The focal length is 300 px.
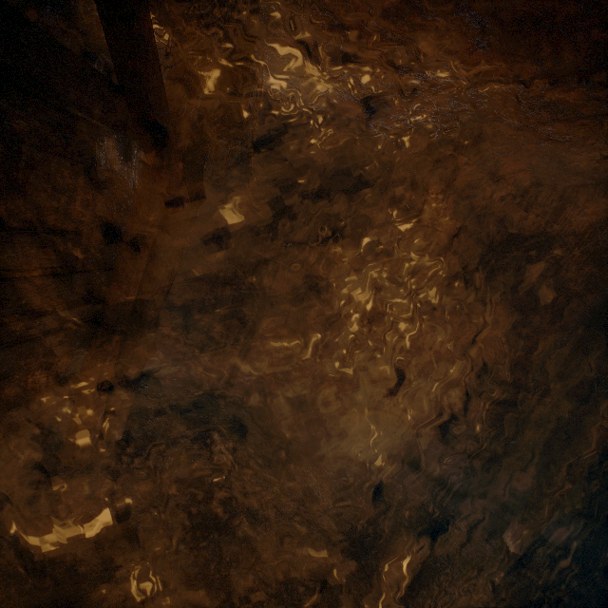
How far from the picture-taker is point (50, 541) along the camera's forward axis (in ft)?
7.79

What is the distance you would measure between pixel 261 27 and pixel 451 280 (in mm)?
3509

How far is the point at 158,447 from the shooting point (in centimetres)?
369

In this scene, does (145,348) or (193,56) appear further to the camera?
(145,348)

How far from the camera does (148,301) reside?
2.99 m

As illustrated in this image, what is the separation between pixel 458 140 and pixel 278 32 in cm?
206

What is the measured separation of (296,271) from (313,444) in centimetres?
256

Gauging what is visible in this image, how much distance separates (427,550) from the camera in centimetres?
389

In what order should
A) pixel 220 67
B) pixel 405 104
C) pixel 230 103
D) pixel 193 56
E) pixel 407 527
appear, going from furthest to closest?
pixel 407 527 → pixel 405 104 → pixel 230 103 → pixel 220 67 → pixel 193 56

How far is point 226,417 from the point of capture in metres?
4.52

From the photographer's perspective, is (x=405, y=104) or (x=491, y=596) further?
(x=491, y=596)

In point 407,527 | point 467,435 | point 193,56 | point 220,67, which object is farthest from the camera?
point 467,435

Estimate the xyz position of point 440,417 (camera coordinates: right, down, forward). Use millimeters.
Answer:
(2235, 1861, 4984)

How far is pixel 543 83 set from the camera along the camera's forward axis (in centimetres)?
201

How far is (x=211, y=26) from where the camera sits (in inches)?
81.9

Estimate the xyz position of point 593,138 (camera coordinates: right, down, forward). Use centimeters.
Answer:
(223, -128, 234)

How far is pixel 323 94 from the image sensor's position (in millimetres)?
3701

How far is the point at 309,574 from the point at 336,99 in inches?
198

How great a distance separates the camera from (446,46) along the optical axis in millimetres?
2068

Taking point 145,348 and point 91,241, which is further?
point 145,348

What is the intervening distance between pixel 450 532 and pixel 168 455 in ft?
13.2

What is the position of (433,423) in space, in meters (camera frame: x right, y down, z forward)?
(2.13, 1.96, 5.00)

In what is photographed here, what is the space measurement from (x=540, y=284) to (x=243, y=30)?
14.1 feet
